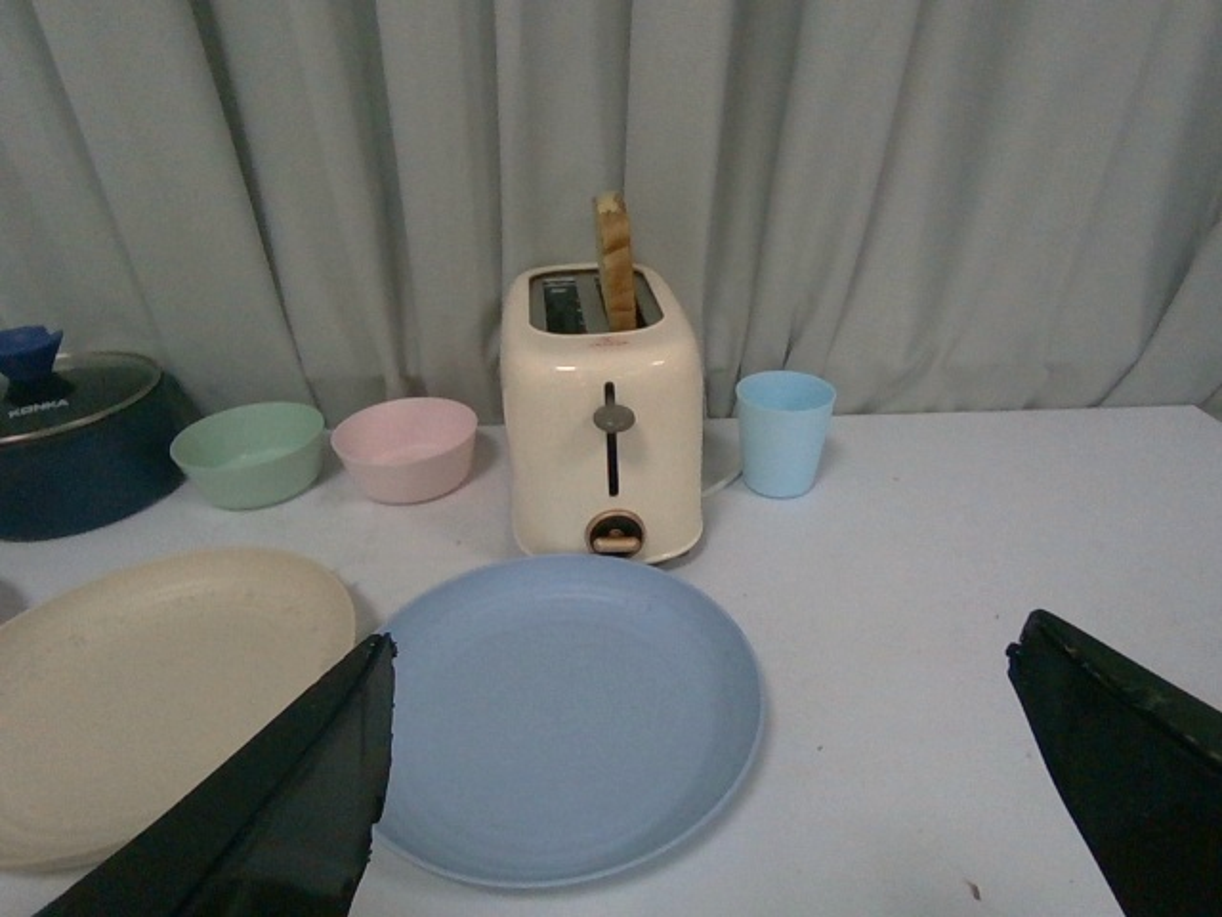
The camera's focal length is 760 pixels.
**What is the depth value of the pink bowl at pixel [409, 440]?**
About 67.9 cm from the camera.

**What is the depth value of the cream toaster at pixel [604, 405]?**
About 45.4 cm from the camera.

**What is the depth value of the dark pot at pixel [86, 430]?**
About 55.8 cm from the camera.

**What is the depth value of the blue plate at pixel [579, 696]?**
About 43.3 cm from the camera.

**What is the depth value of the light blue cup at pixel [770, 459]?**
About 59.5 cm from the camera.

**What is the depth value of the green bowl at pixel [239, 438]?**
About 66.0 cm from the camera.

